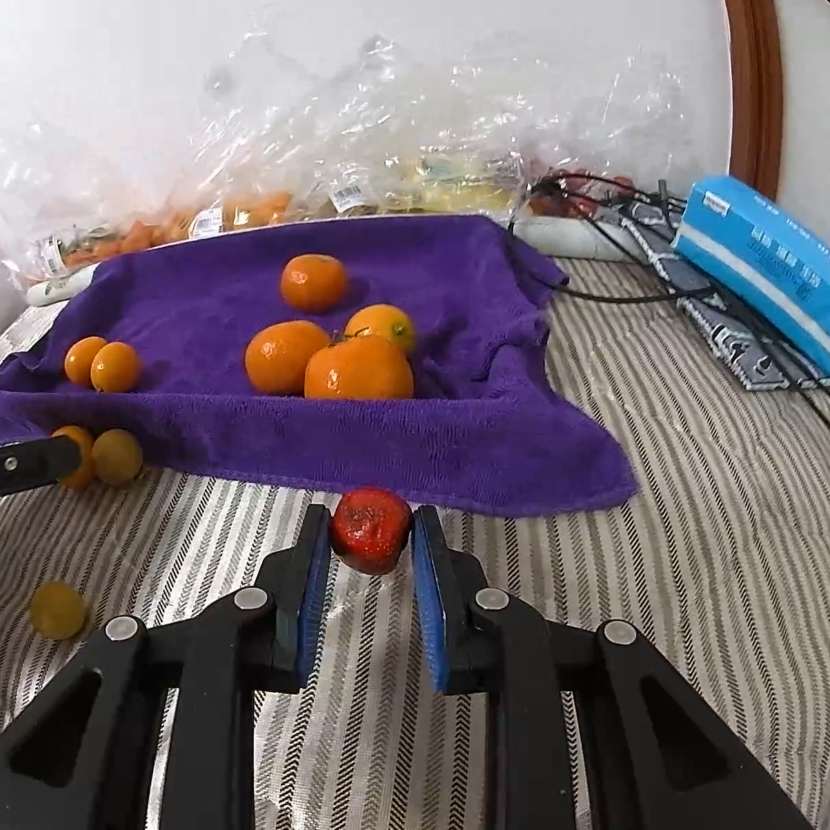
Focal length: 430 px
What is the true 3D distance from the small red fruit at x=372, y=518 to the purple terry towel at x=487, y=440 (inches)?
about 2.0 in
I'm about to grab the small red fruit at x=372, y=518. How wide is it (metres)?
about 0.021 m
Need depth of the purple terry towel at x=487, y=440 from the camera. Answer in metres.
about 0.139 m
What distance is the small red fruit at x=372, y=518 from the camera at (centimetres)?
about 11.0 cm
